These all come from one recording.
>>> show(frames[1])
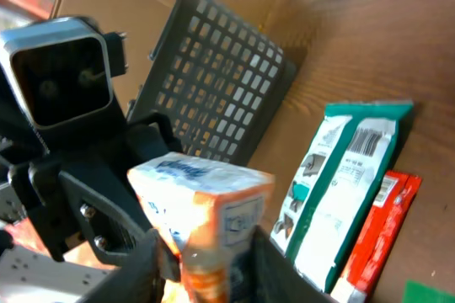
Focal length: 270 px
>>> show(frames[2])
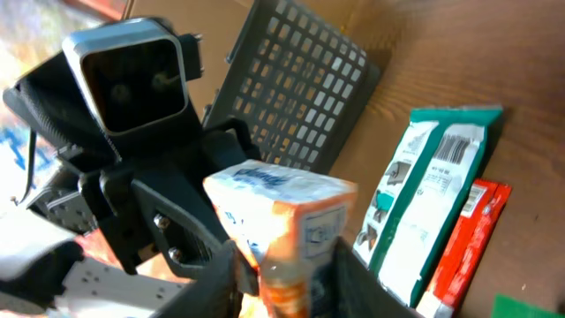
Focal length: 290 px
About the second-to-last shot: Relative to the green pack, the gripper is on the left.
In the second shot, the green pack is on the right.
